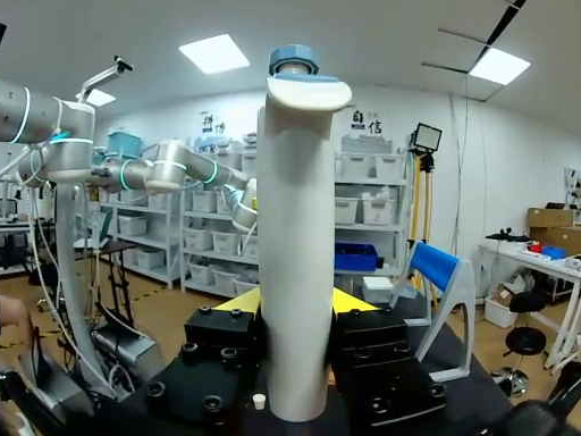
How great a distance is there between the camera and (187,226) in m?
2.978

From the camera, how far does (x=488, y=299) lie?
174.0 centimetres

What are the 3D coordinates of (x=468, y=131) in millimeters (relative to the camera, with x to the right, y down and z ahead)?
(2257, -1064, 2275)

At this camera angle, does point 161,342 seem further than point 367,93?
No

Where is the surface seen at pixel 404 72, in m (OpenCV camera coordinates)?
(1.270, -1.608, 2.084)

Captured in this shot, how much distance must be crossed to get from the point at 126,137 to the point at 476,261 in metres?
5.182

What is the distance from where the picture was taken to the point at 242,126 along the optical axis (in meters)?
2.896

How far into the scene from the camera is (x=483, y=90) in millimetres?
1928

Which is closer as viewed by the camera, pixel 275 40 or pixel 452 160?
pixel 275 40

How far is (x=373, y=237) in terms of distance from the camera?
8.515 feet

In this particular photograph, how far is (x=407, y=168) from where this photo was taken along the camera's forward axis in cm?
198.8

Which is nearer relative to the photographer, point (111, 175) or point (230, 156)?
point (111, 175)

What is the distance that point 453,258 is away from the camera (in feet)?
1.247

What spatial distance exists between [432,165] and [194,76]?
2943 millimetres

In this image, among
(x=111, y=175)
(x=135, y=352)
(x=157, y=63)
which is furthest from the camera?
(x=157, y=63)

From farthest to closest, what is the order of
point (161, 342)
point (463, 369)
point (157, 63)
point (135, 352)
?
point (157, 63) > point (161, 342) > point (135, 352) > point (463, 369)

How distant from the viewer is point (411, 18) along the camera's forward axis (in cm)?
122.2

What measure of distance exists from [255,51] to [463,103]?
2.659m

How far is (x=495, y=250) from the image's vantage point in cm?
173.7

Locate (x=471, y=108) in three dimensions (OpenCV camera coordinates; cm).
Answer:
(239.0, -140.2, 223.7)

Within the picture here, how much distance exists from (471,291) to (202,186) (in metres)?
3.049

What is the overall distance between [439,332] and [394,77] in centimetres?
271.7

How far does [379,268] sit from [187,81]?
3213 mm
